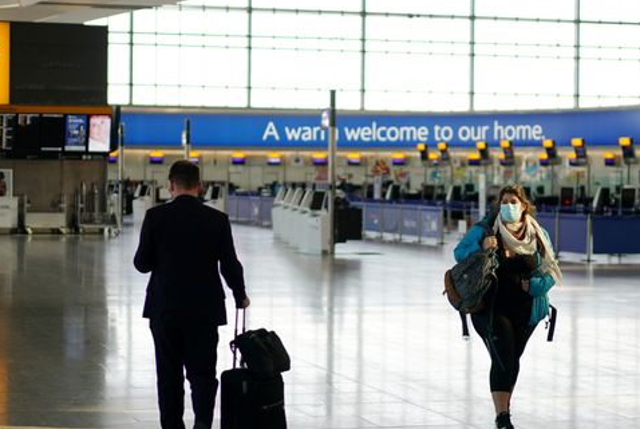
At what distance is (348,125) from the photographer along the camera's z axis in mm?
53849

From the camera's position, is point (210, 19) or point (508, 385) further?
point (210, 19)

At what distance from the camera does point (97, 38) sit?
32237 mm

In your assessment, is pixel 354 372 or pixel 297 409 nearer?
pixel 297 409

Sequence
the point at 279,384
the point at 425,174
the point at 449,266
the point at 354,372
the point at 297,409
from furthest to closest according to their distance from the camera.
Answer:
1. the point at 425,174
2. the point at 449,266
3. the point at 354,372
4. the point at 297,409
5. the point at 279,384

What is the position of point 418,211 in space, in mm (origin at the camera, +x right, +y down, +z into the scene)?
(2121, -72, 29995)

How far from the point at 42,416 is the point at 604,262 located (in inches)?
659

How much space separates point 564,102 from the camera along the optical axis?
5440 cm

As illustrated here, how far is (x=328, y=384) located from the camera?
9329 mm

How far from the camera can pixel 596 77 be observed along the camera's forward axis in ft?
178

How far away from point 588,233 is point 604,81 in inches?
1266

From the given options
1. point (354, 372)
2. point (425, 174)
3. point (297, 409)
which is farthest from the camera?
point (425, 174)

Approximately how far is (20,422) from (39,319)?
5.57 m

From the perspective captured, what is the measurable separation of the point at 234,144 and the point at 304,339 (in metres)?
42.0

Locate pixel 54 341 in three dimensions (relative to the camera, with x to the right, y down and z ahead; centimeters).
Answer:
(-217, 103, 1152)

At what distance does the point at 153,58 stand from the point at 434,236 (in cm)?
2630

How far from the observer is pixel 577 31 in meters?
53.9

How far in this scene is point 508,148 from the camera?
45.5m

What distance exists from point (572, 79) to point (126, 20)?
17377mm

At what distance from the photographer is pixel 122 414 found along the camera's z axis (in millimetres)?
8057

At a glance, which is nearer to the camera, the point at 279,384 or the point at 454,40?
the point at 279,384

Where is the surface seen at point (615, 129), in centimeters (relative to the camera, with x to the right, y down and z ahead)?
(968, -278, 4540)

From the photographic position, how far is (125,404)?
8441 millimetres
